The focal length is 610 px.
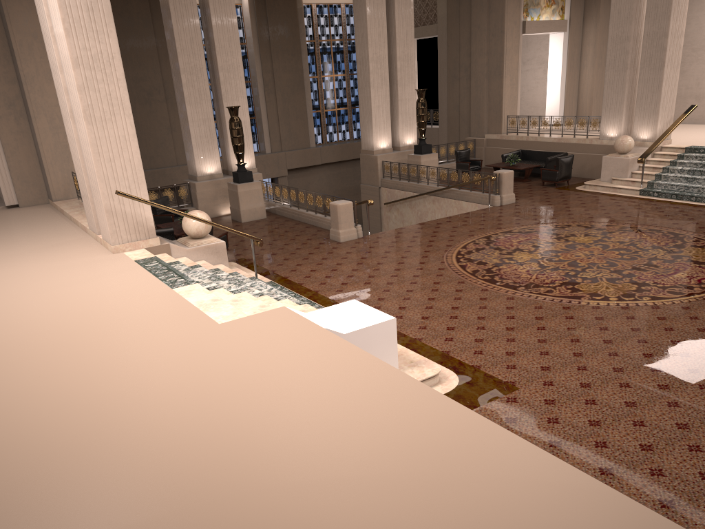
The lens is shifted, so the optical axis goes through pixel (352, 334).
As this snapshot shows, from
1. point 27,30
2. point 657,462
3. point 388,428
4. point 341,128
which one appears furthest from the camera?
point 341,128

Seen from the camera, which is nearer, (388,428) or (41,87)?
(388,428)

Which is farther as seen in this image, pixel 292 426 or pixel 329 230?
pixel 329 230

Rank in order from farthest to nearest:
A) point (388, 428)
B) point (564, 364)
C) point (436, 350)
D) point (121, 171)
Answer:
1. point (121, 171)
2. point (436, 350)
3. point (564, 364)
4. point (388, 428)

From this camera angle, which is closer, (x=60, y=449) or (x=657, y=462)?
(x=60, y=449)

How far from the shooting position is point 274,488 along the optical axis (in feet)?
12.1

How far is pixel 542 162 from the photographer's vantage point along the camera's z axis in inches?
741

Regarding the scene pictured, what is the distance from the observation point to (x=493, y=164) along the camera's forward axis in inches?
748

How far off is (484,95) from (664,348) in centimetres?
1599

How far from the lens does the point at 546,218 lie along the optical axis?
13.8m

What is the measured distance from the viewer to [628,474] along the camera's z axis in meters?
5.10

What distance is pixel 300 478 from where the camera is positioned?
376cm

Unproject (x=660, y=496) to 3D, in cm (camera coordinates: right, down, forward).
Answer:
(245, 129, 482)

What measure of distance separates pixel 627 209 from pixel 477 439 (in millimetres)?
11941

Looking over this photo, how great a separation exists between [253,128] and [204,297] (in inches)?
745

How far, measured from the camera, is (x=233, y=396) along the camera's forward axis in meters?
4.82

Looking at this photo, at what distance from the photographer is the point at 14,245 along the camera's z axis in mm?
10482

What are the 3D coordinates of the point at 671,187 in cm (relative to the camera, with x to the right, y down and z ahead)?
(785, -360, 1492)

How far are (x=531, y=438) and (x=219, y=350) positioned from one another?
303cm

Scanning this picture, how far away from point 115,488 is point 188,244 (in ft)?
22.9

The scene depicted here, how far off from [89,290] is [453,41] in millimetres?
18347

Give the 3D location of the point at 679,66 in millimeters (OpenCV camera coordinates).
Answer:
(8530, -6986, 15837)

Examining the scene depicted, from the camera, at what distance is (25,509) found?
12.0ft
